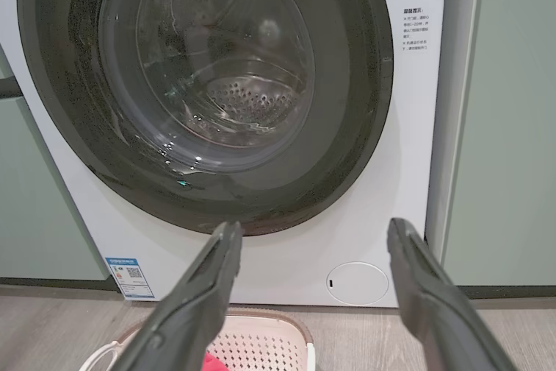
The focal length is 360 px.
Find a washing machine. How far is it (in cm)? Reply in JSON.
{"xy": [218, 31], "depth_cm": 47.9}
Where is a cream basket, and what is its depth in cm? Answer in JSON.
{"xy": [264, 347], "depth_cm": 55.5}
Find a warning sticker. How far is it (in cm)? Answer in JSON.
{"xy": [123, 266], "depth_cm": 69.8}
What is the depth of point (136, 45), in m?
0.498
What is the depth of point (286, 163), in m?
0.514
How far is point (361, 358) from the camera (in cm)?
61.7
